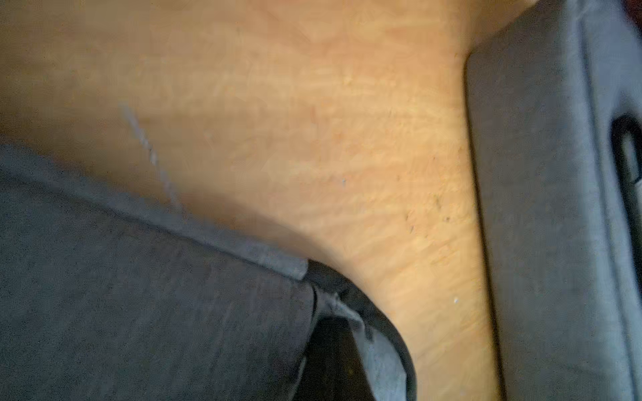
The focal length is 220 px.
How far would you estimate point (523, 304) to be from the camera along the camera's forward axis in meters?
0.153

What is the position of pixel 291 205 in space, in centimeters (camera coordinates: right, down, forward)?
(-1.4, 0.3, 10.2)

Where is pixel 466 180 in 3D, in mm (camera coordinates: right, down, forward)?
(109, -13, 170)

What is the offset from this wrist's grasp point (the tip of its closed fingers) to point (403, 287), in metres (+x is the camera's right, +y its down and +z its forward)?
(0.047, -0.002, 0.037)

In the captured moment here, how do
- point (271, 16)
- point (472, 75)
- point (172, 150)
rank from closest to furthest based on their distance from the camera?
1. point (172, 150)
2. point (271, 16)
3. point (472, 75)

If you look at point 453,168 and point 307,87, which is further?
point 453,168

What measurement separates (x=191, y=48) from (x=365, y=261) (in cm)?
11.8

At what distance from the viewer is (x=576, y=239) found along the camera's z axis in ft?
0.432

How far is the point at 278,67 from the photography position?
105 millimetres

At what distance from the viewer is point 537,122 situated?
0.463 feet

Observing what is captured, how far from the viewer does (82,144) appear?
7.1 cm

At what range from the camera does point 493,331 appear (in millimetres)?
172

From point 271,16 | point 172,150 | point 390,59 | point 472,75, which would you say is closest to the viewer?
point 172,150

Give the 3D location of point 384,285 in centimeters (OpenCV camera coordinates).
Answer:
(3.4, 4.5, 12.5)

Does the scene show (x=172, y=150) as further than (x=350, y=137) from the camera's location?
No

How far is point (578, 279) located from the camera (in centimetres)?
13.2

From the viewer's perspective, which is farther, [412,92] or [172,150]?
[412,92]

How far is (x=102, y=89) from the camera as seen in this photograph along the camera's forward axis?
7.4 cm

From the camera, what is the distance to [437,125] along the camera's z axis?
0.522 feet

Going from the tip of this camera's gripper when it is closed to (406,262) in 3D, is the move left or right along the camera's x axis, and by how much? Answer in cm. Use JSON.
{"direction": "right", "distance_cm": 5.0}

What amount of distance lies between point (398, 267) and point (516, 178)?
0.336 ft

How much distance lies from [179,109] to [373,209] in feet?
0.325

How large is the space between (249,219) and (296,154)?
35mm

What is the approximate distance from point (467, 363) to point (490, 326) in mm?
35

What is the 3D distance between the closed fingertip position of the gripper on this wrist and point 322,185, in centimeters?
5.9

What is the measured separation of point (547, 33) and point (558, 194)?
91 millimetres

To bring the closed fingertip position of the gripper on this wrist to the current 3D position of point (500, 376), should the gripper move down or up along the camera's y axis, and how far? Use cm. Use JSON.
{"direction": "down", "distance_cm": 7.8}
